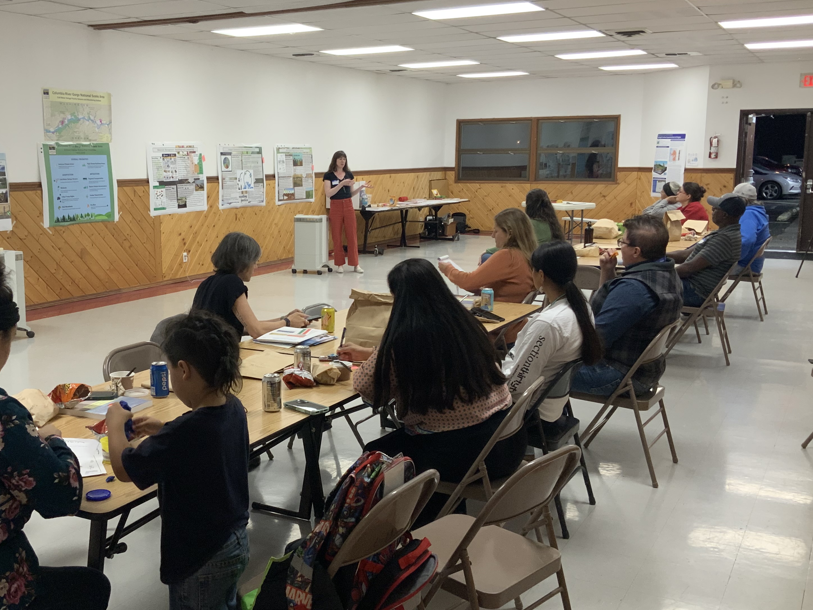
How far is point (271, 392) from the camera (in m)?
3.055
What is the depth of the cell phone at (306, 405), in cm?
305.1
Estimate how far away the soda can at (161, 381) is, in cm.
320.7
